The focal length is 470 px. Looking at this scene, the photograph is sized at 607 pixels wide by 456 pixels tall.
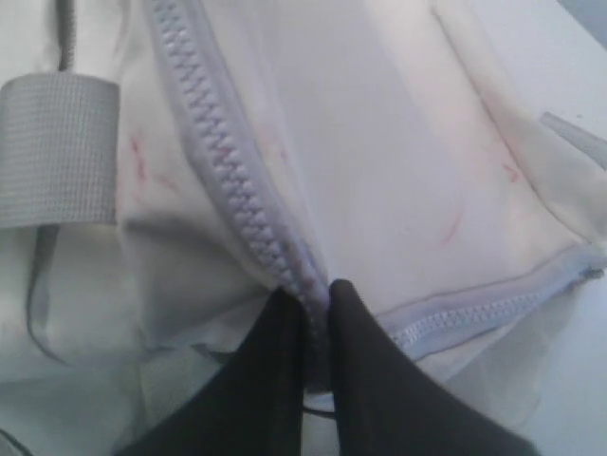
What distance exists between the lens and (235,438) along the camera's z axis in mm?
61

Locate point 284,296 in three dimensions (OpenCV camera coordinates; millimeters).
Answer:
(-4, 21, 109)

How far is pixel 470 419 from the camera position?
0.06m

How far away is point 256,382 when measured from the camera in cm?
7.6

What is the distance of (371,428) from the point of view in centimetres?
6.2

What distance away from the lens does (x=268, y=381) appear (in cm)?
7.7

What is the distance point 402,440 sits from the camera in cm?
5.8

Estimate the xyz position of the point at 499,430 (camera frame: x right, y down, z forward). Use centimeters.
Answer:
(2.5, 2.8, 5.9)

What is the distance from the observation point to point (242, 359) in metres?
0.08

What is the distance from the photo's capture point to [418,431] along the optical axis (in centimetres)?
6.0

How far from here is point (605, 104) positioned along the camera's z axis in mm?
472
